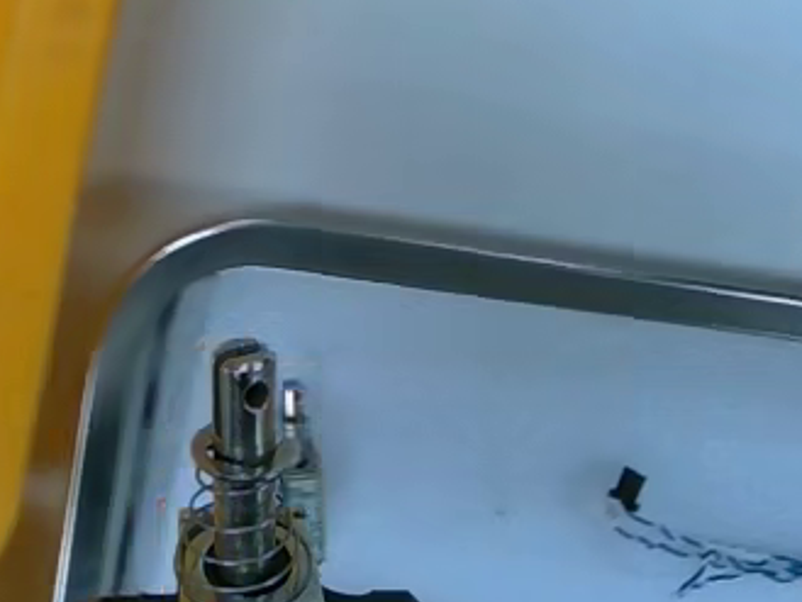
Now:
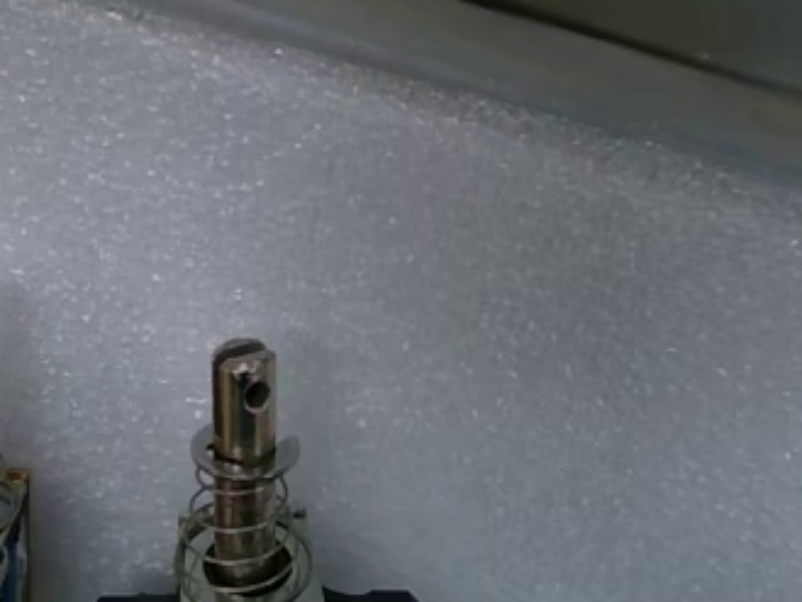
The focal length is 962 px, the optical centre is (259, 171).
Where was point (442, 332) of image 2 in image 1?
[460, 365]
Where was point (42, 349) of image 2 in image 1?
[307, 394]
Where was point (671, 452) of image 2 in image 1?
[552, 397]
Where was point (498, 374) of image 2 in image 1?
[483, 378]
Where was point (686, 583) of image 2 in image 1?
[563, 445]
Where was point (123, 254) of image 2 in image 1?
[336, 355]
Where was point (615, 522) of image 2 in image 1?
[533, 426]
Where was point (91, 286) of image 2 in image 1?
[325, 368]
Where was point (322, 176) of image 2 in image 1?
[411, 316]
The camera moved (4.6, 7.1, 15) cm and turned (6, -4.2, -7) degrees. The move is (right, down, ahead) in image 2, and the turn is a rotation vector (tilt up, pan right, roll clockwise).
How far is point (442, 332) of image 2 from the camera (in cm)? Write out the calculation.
Match in image 1: (460, 365)
Lens distortion: small
Without the rotation = (460, 365) rotated by (-6, 4.2, 7) degrees = (509, 506)
Parallax in y = 506 - 332 = 174 px
Pixels from centre = 506 - 171 = 335 px
Depth = (focal length × move down - pixels from centre × move ahead) / parallax = (962 × 7.1 - 335 × 15) / 174 = (6830.2 - 5025) / 174 = 1805.2 / 174 = 10.4 cm
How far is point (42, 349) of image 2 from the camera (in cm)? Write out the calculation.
Match in image 1: (307, 394)
Lens distortion: small
Without the rotation = (307, 394) rotated by (-6, 4.2, 7) degrees = (346, 513)
Parallax in x = 346 - 42 = 304 px
Pixels from centre = 346 - 259 = 87 px
Depth = (focal length × move right - pixels from centre × move ahead) / parallax = (962 × 4.6 - 87 × 15) / 304 = (4425.2 - 1305) / 304 = 3120.2 / 304 = 10.3 cm
